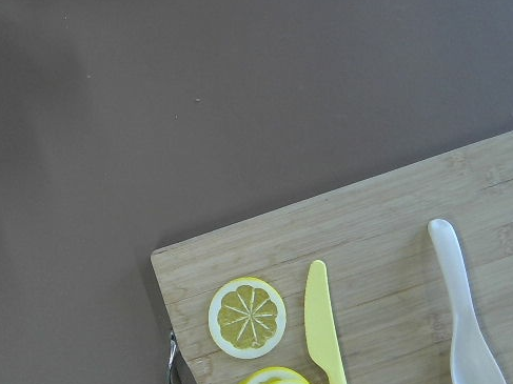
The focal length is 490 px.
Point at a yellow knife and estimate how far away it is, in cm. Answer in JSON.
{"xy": [318, 320], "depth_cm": 36.3}
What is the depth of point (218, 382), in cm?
36.5
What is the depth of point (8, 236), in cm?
39.3
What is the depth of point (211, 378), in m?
0.365
